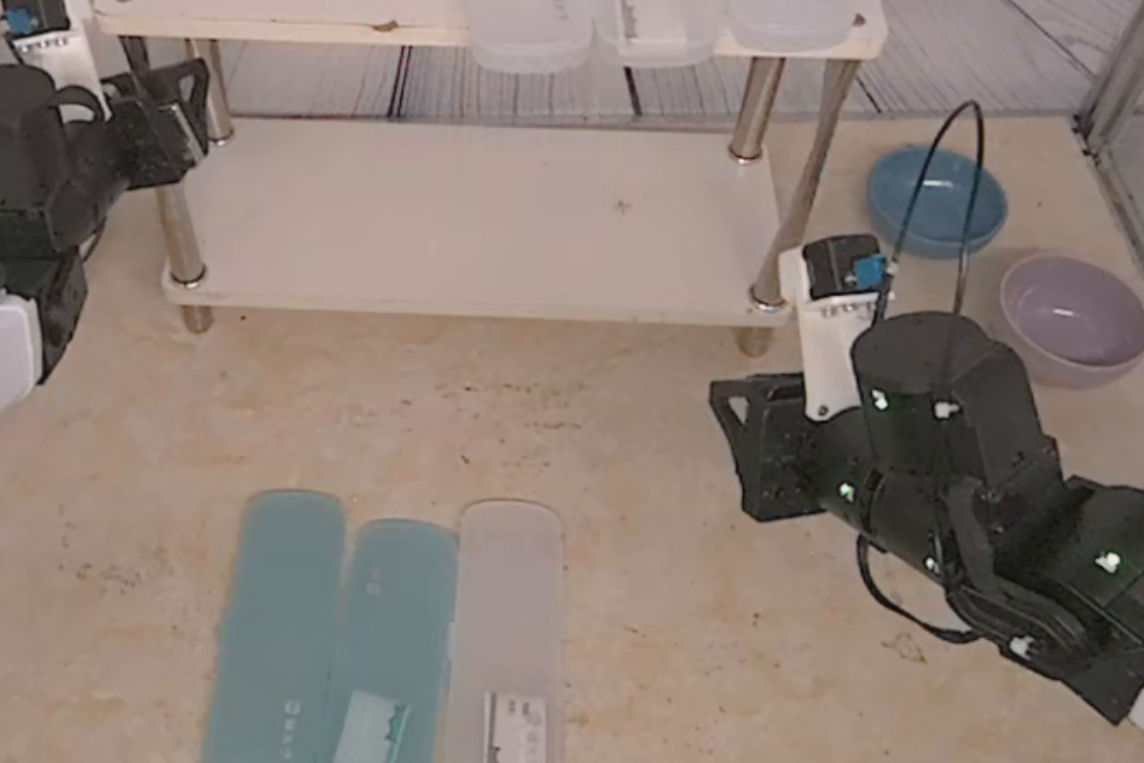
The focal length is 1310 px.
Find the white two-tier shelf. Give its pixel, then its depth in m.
(326, 116), 1.276 m
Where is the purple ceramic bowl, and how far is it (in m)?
(1066, 320), 1.053 m
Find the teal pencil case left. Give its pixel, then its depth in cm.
(272, 670), 89.0 cm
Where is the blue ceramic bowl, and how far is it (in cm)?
(926, 201), 113.2 cm
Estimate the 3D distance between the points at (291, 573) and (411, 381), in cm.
18.7
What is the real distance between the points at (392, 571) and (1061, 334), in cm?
56.1
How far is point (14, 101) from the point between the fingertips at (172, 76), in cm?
21.0
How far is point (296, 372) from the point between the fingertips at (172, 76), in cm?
27.8
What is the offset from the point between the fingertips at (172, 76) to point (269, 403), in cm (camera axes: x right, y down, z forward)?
5.4, 24.8, 12.7
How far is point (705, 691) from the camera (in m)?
0.89
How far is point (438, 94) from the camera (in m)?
1.25
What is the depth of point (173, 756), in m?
0.86
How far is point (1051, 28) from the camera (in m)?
1.20
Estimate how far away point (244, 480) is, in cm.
100.6
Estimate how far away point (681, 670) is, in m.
0.90
